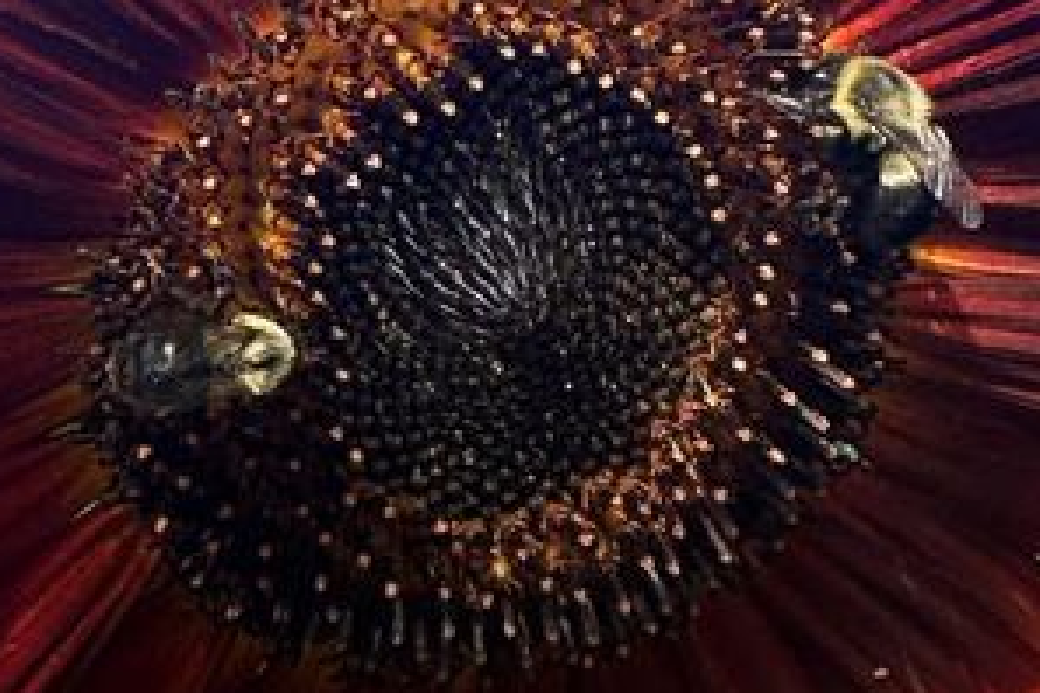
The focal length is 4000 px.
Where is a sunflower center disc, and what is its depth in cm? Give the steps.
Position in the image: (495, 295)
Opposite edges: (173, 561), (810, 36)
Apparent size = √((810 − 173)² + (561 − 36)²) = 825 px
Physical size ≈ 6.1 cm
Distance = focal length × physical size / apparent size = 4000 × 6.1 / 825 = 29.6 cm
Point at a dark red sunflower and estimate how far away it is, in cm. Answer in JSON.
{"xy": [428, 232], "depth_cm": 29.7}
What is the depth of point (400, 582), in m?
0.298
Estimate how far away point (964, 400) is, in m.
0.291
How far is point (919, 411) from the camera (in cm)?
29.4
